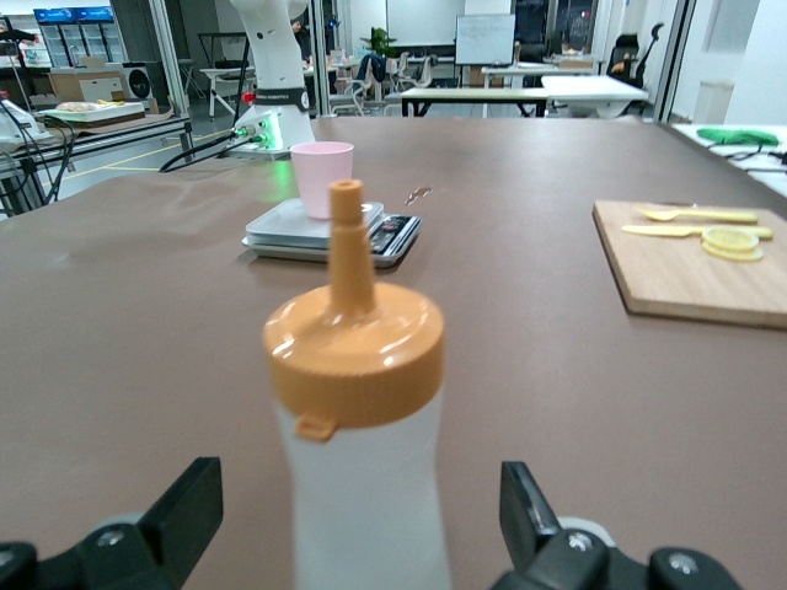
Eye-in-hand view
- What is the remaining forward travel for the fingers to reach the scale at [285, 232]? [centimetres] Digits only.
= 40.9
- Please say distance from gripper finger tip until the pink cup at [321, 162]. [centimetres] Digits only.
= 44.8
- the 3d offset from hand to the bottle at [353, 347] in hand frame
[centimetres]
= 0.1 left, then 5.2 up, then 3.6 back
- In the gripper frame, how far must I translate up or down so I'm aligned with the scale at [285, 232]? [centimetres]
= 8.9 up
